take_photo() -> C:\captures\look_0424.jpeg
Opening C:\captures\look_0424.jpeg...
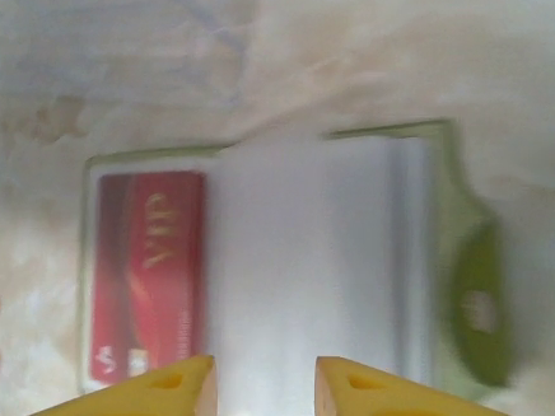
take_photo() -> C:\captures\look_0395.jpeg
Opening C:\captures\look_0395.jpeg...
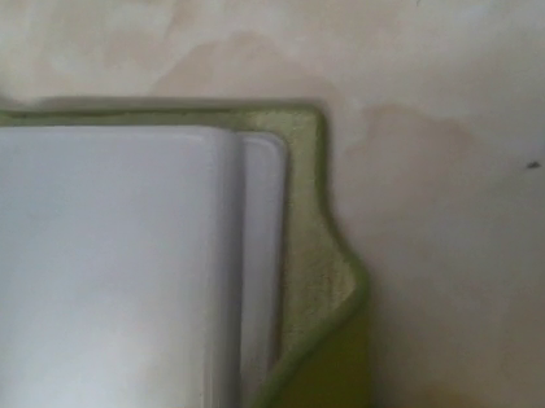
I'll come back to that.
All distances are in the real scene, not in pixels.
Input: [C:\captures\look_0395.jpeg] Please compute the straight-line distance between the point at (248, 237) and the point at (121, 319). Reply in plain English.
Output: Going straight from the point at (248, 237) to the point at (121, 319) covers 33 millimetres.
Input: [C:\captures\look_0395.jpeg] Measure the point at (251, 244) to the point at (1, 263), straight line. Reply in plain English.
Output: Straight-line distance, the point at (251, 244) to the point at (1, 263): 63 millimetres.
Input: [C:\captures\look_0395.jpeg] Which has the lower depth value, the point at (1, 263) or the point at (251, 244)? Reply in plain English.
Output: Looking at the point at (1, 263) and the point at (251, 244), the camera sits closer to the point at (251, 244).
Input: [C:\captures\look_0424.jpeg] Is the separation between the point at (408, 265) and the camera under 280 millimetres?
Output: yes
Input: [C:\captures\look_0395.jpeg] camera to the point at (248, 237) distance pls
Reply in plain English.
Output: The distance between the lens and the point at (248, 237) is 97 millimetres.
